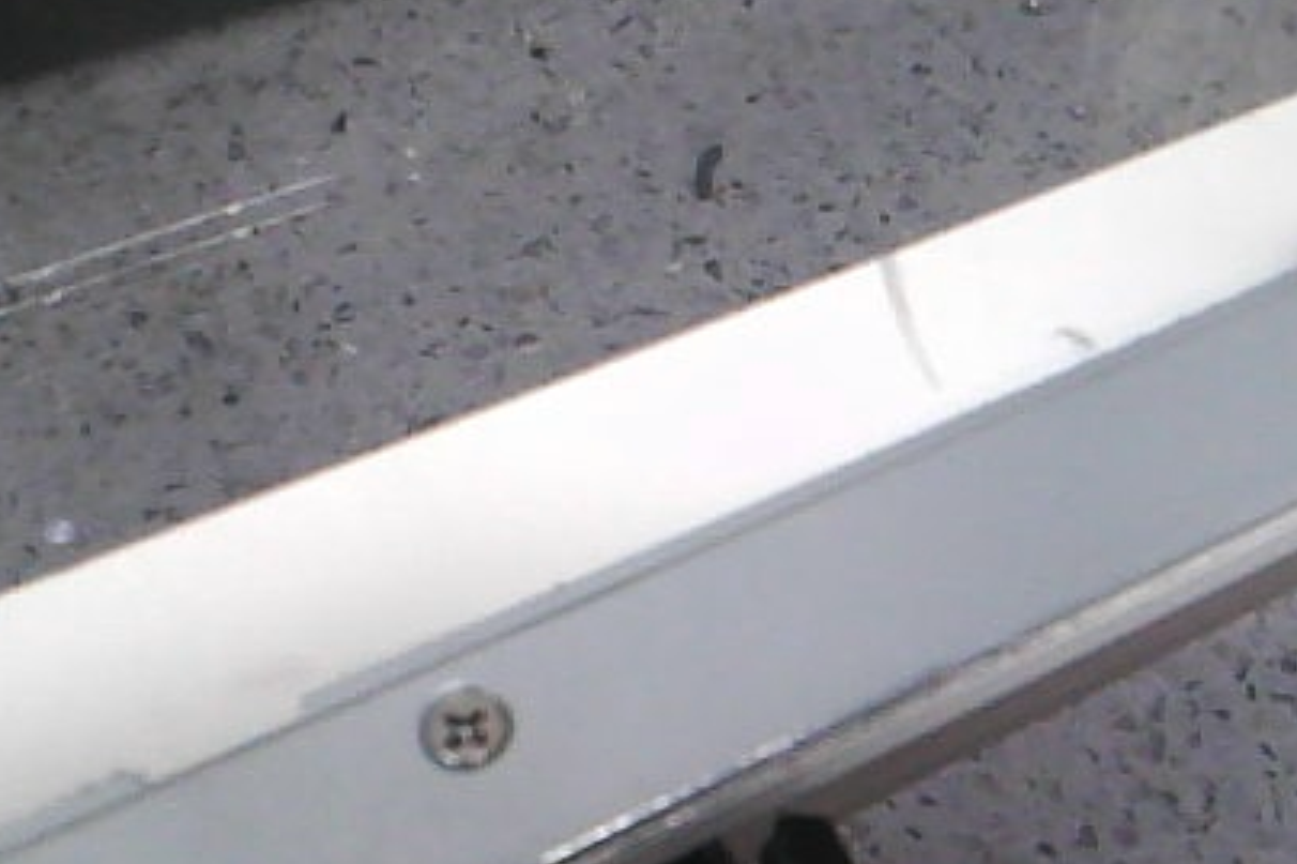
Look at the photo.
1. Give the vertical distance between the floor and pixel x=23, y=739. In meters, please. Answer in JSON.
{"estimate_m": 0.074}
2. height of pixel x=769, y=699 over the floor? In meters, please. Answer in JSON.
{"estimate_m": 0.073}
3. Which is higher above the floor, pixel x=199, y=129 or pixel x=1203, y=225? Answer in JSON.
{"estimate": "pixel x=1203, y=225"}
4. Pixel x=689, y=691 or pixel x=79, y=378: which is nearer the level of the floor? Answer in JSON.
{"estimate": "pixel x=79, y=378"}
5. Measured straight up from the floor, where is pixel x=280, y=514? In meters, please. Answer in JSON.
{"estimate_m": 0.073}
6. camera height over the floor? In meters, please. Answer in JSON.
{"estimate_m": 0.162}
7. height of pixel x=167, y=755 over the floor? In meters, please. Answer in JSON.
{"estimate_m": 0.074}
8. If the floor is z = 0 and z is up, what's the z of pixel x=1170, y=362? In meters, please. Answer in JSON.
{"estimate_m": 0.072}
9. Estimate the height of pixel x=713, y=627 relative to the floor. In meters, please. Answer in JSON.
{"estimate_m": 0.073}
